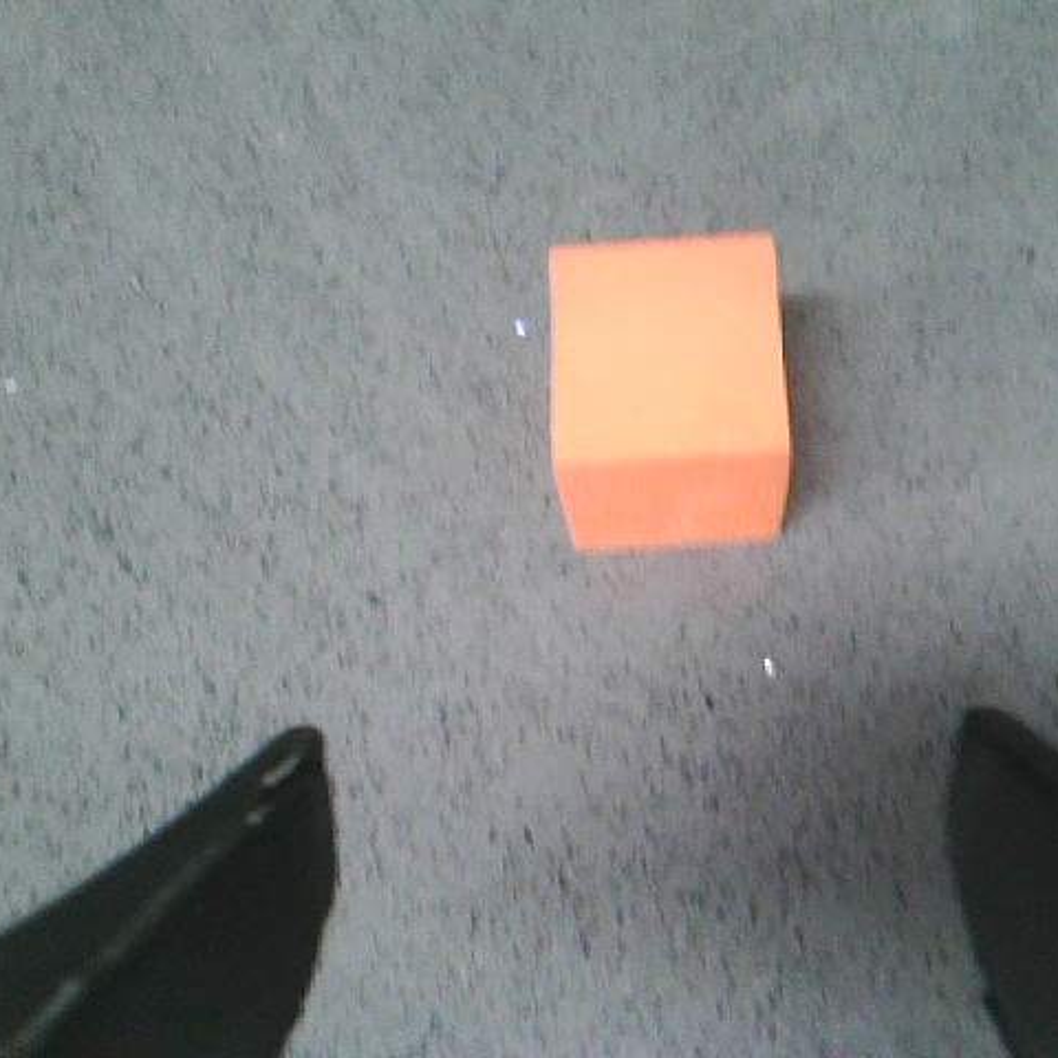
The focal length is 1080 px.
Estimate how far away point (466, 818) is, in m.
0.291
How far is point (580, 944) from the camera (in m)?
0.277
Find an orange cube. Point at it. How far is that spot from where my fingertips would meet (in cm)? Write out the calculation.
Where the fingertips would meet: pixel (666, 801), depth ≈ 11.7 cm
Orange cube: pixel (673, 441), depth ≈ 26.6 cm
Ahead = object depth - fingertip depth = 26.6 - 11.7 = 14.9 cm
Right of the fingertips ≈ 0.6 cm
Down from the fingertips ≈ -4.7 cm
Straight-line distance = sqrt(ahead^2 + right^2 + down^2) = sqrt(14.9^2 + 0.6^2 + (-4.7)^2) = 15.6 cm
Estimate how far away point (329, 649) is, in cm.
31.2
